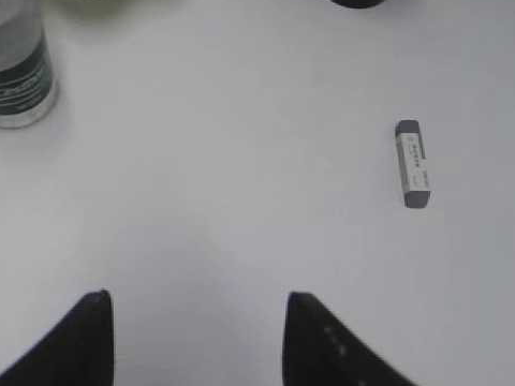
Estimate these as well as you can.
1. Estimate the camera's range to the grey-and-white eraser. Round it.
39 cm.
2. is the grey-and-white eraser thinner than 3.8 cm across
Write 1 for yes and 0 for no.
1
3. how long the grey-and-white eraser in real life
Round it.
7 cm.
